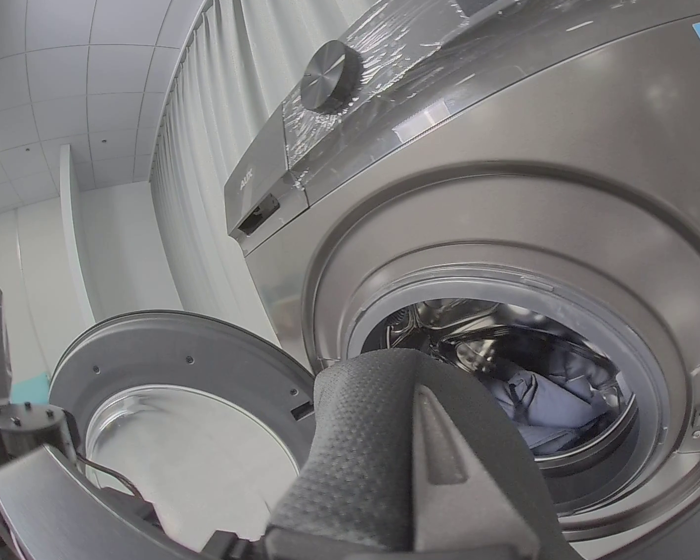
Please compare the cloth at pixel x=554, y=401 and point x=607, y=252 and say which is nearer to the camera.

point x=607, y=252

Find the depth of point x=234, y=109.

47.7 inches

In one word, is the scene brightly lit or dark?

Bright

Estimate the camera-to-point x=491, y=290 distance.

6.0 inches

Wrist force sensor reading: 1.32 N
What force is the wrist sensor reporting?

1.32 N

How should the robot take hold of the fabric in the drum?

Pinch a loose fold gently

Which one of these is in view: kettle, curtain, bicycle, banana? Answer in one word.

Curtain

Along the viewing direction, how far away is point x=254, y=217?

12.7 inches

